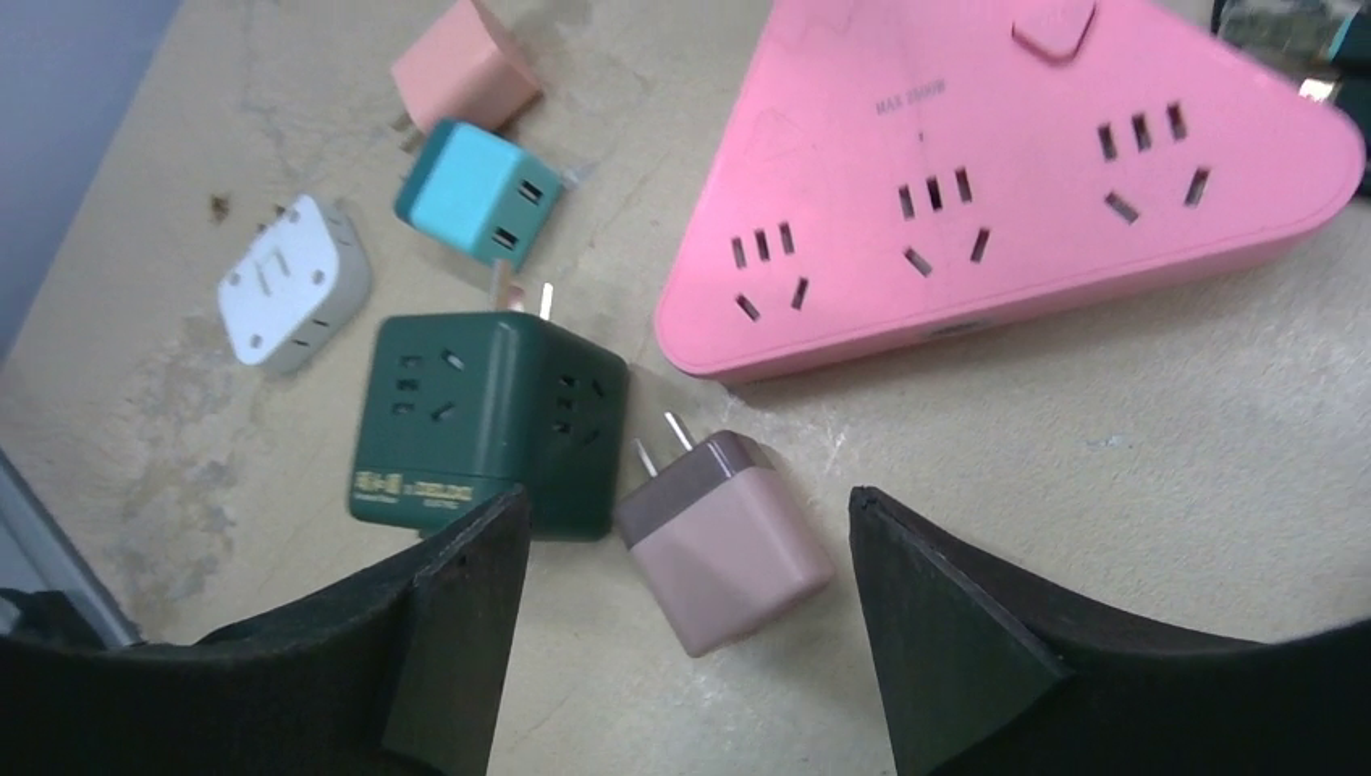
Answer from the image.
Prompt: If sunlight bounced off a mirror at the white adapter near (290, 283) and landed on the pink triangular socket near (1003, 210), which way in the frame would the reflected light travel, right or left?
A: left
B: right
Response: B: right

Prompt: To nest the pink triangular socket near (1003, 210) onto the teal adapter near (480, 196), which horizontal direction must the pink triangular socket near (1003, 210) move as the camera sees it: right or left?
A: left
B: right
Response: A: left

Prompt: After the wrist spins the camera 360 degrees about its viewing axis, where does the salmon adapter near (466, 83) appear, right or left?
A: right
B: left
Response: B: left

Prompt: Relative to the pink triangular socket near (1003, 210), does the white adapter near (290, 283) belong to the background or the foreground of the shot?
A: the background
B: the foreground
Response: A: the background

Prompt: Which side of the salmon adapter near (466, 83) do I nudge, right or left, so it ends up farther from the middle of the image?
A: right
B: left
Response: A: right

